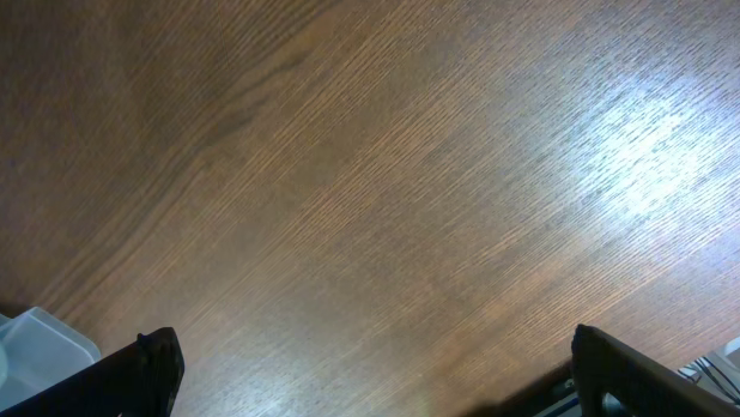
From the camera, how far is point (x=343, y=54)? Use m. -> 0.238 meters.
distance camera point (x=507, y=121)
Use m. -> 0.249 meters.
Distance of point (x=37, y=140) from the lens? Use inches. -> 10.5 inches.
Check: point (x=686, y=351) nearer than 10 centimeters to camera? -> No.
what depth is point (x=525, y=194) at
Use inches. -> 10.5 inches.
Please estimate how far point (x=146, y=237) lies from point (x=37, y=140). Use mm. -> 97 millimeters.
